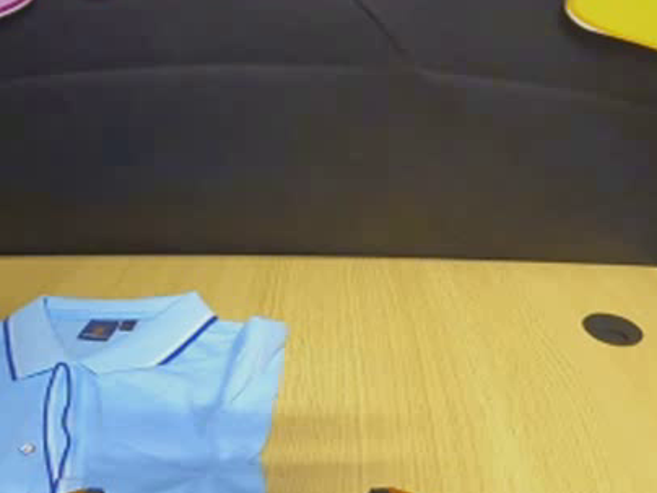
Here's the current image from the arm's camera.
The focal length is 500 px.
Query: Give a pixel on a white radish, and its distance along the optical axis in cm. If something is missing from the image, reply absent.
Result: absent
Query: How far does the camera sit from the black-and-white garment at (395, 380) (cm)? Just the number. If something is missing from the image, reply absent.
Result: absent
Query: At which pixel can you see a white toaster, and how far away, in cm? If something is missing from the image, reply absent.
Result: absent
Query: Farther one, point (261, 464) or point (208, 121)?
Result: point (208, 121)
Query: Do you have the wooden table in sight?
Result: Yes.
